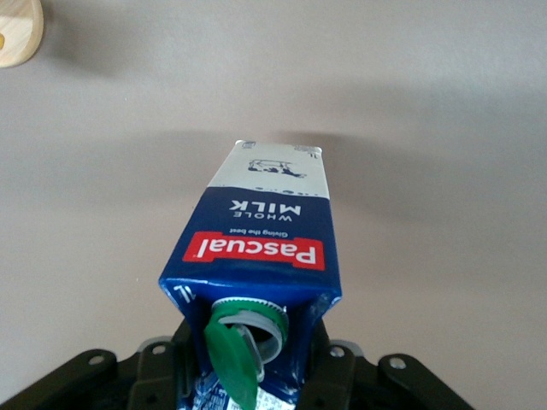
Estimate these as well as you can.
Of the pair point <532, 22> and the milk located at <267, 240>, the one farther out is point <532, 22>.
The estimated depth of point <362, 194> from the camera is 0.451m.
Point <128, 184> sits 0.454m from the camera.
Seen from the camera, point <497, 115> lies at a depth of 0.409m.
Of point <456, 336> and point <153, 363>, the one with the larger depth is point <456, 336>.
